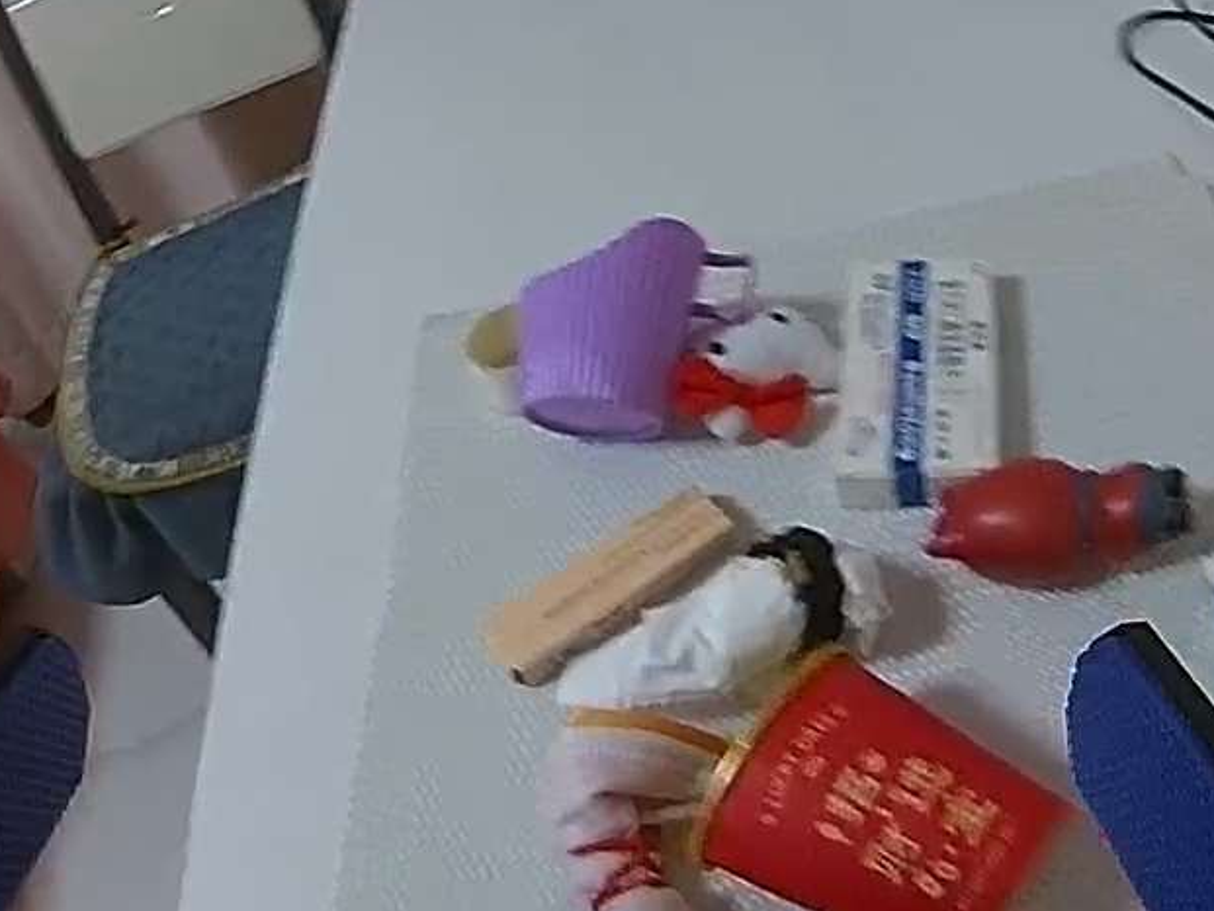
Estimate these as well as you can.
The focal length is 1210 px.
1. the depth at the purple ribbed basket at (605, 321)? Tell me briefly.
In camera coordinates, the purple ribbed basket at (605, 321) has a depth of 43.1 cm.
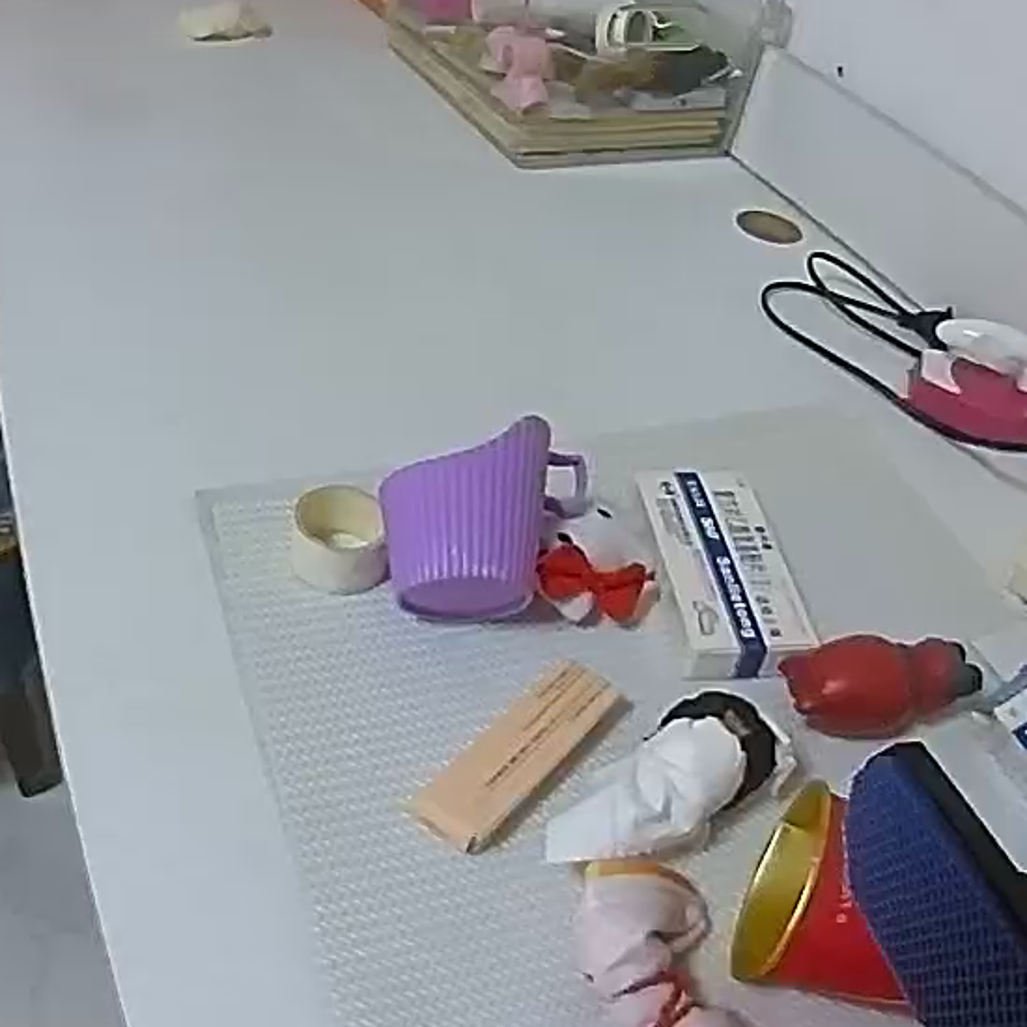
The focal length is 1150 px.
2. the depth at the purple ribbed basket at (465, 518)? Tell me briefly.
In camera coordinates, the purple ribbed basket at (465, 518) has a depth of 43.2 cm.
